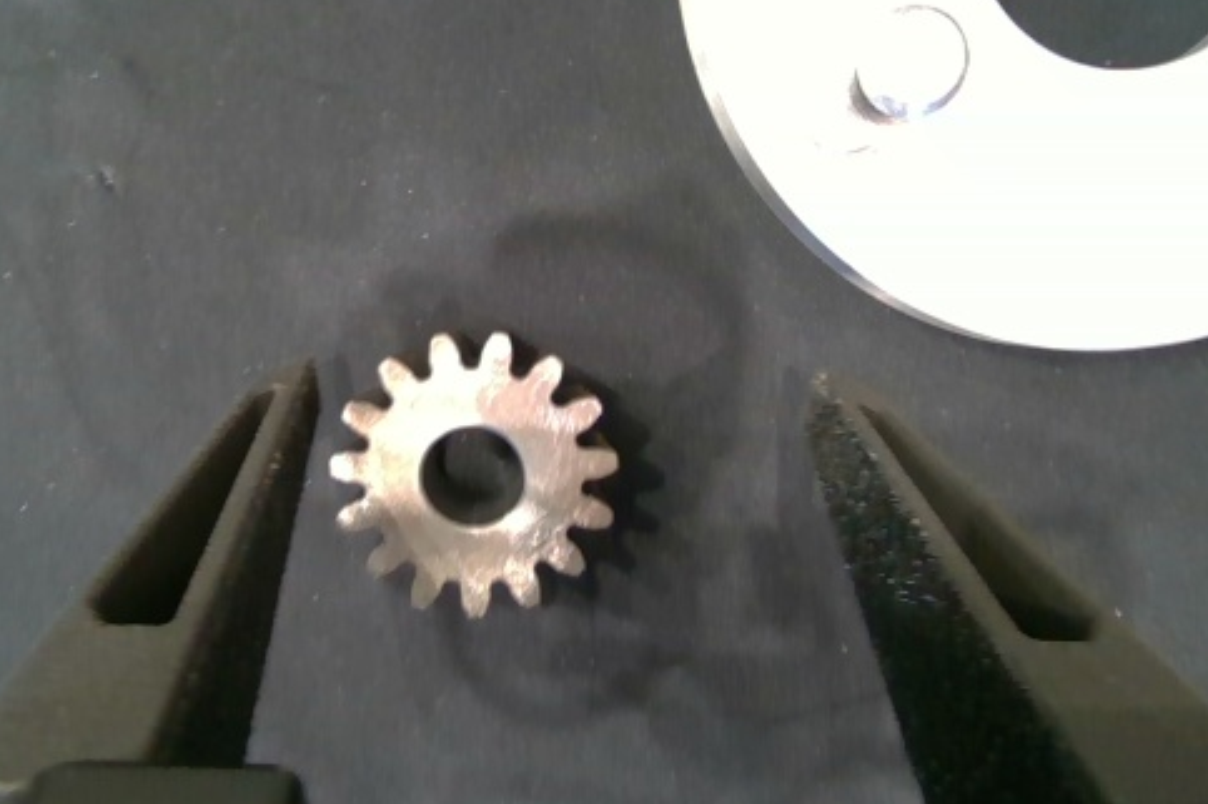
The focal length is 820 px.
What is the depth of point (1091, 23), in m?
0.13
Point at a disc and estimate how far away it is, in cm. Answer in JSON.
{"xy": [1048, 241], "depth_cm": 12.9}
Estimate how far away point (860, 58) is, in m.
0.11
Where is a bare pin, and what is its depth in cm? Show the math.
Position in the image: (906, 71)
Edge pixels: (858, 62), (966, 62)
Span in the image = 966 - 858 = 108 px
Physical span: about 1.5 cm
Depth = focal length * physical span / span in the image = 820 * 1.5 / 108 = 11.4 cm
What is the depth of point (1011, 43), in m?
0.12
